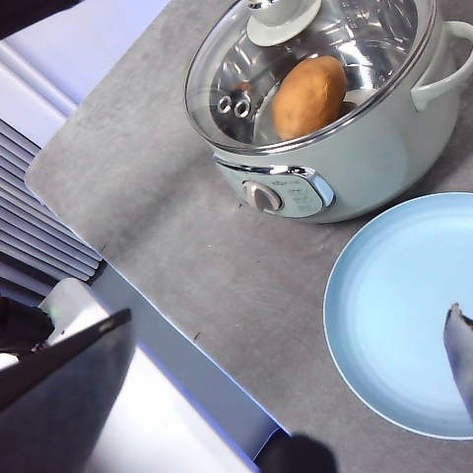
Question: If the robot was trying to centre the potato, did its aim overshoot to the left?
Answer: yes

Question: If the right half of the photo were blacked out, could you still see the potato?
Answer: no

